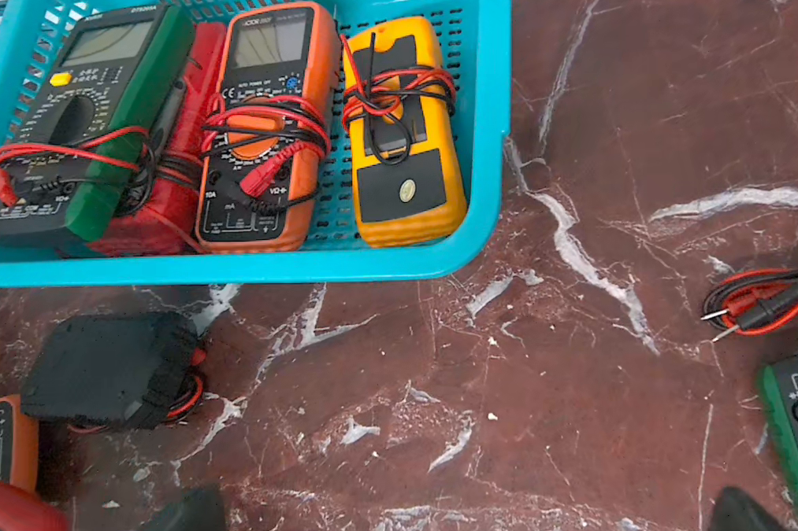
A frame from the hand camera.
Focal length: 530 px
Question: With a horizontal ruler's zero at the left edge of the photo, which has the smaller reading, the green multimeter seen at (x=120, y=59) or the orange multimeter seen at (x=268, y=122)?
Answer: the green multimeter

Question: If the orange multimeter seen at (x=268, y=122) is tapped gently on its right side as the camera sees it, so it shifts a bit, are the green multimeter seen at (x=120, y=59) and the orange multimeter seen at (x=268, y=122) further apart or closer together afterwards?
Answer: closer together

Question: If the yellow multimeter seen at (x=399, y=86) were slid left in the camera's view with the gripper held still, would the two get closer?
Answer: no

